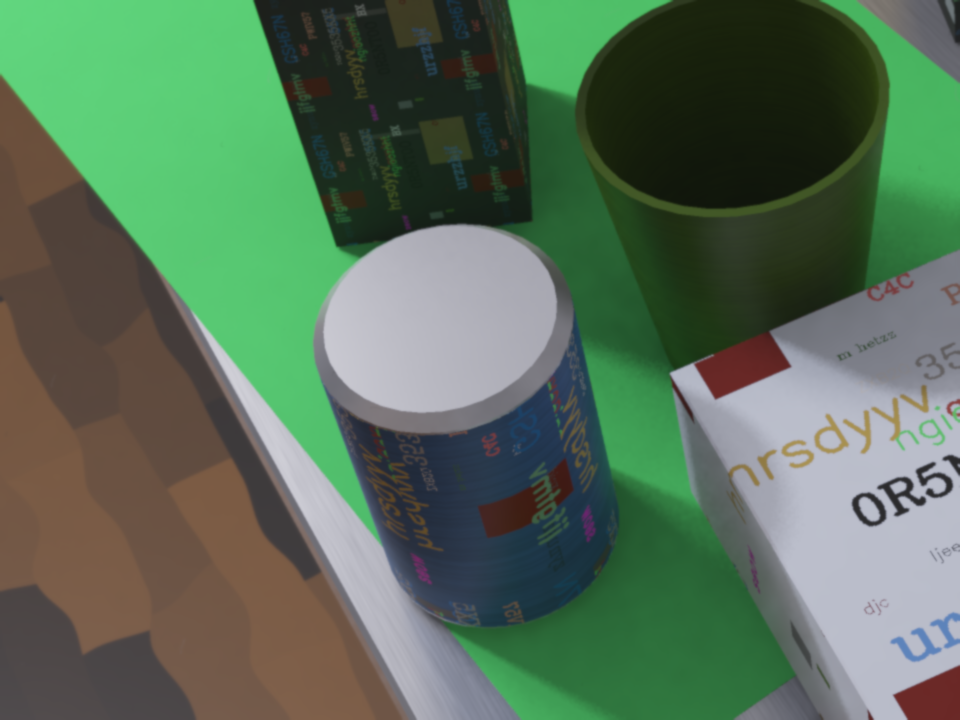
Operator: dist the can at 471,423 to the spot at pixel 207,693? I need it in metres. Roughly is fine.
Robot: 1.12 metres
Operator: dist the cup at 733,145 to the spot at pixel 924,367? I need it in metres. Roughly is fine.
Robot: 0.12 metres
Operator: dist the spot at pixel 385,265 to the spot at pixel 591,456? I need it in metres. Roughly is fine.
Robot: 0.08 metres
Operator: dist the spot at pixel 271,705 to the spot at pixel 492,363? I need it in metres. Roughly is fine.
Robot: 1.10 metres
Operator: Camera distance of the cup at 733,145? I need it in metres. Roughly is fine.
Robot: 0.77 metres
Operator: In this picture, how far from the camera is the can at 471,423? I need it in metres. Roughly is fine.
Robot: 0.65 metres
